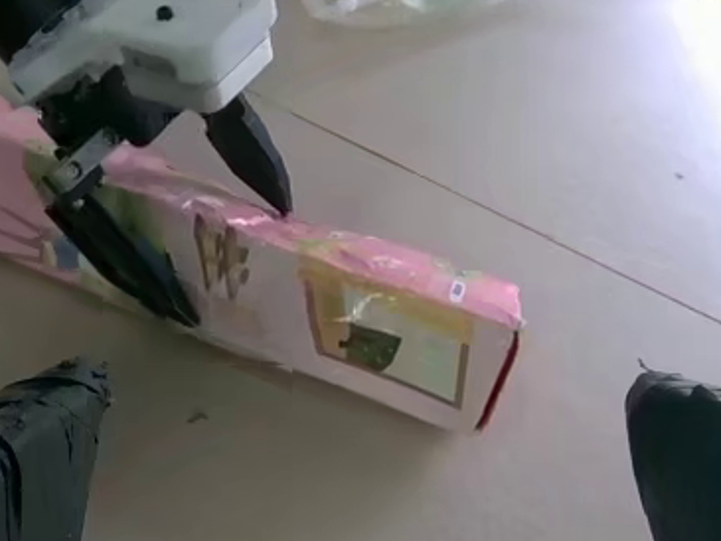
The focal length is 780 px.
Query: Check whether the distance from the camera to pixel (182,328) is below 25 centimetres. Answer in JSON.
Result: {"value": false}
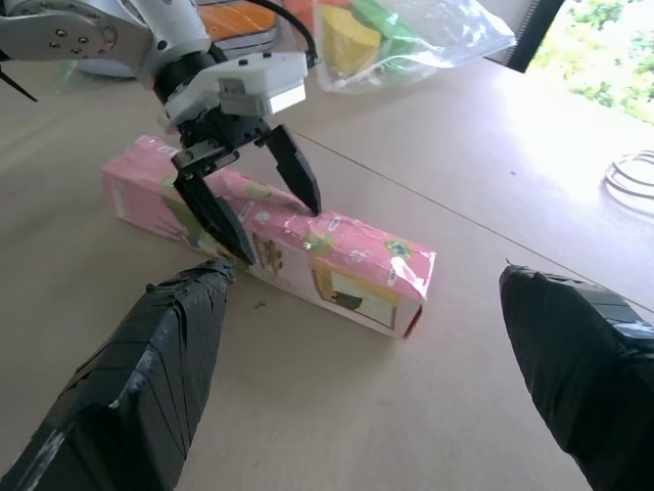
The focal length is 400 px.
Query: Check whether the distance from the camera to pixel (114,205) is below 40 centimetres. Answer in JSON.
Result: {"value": true}
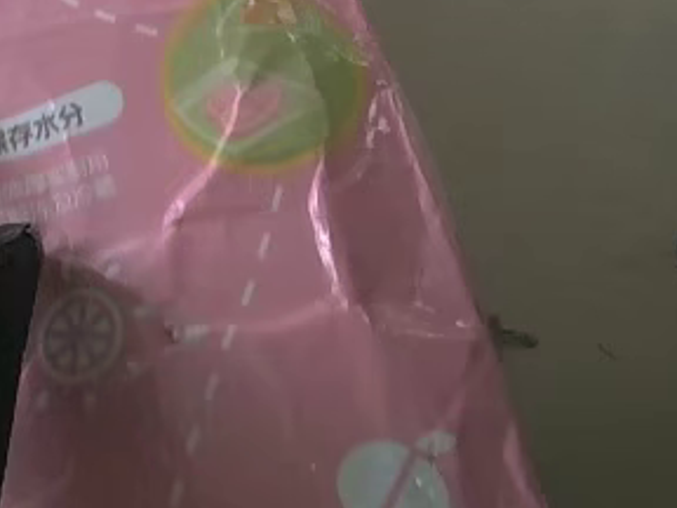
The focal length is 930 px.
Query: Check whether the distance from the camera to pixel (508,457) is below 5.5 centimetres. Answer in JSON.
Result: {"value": false}
